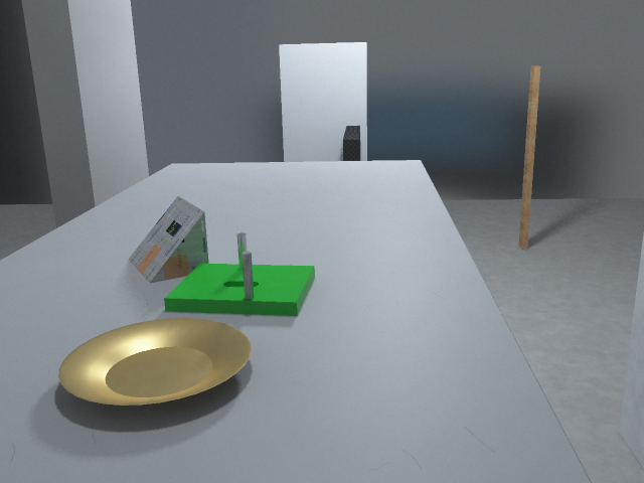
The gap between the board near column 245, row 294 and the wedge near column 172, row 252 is 0.2 inches.
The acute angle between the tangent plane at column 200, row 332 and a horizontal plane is 23°.
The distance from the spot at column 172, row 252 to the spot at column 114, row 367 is 10.2 inches.
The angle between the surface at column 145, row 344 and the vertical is 66°.
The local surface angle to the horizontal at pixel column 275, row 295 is 0°.
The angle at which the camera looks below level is 17°.
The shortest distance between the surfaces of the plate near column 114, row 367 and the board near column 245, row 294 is 2.3 inches.
